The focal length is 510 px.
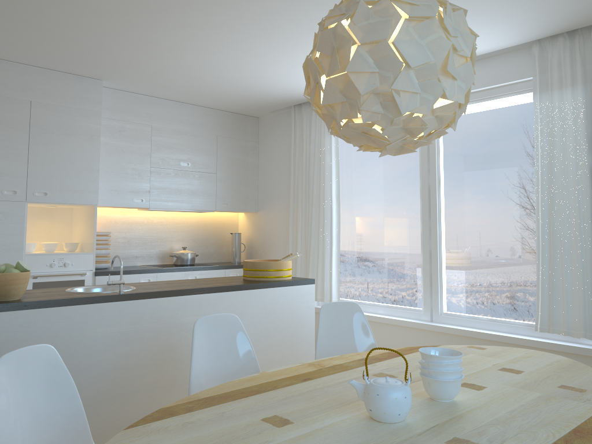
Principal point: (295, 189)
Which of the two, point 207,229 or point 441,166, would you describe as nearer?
point 441,166

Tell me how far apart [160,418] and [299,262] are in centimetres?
387

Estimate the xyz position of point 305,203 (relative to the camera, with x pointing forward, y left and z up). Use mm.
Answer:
(5438, -101, -150)

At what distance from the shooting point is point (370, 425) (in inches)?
59.6

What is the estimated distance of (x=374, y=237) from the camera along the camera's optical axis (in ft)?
16.2

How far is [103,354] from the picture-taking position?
2794 millimetres

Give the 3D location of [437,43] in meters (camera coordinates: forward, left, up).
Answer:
(1.66, -0.46, 0.47)

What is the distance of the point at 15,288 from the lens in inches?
102

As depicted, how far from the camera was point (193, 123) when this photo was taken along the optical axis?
18.4ft

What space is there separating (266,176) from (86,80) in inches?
89.1

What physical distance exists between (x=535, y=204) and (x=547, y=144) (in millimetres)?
469

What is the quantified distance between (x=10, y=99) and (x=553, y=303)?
4428 millimetres

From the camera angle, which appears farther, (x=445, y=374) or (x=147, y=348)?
(x=147, y=348)

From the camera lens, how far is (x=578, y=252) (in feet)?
11.1

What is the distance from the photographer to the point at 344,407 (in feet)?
5.47

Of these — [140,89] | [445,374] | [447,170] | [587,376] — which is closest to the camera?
[445,374]

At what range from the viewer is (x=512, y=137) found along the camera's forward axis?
157 inches

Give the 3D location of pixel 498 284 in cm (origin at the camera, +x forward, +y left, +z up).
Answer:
(401, -159, -74)

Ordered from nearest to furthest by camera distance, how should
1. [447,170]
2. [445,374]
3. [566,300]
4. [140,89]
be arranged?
[445,374] < [566,300] < [447,170] < [140,89]

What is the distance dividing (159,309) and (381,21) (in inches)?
84.7

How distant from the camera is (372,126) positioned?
5.78 feet

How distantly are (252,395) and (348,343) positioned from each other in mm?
1231

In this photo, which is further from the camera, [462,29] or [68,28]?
[68,28]
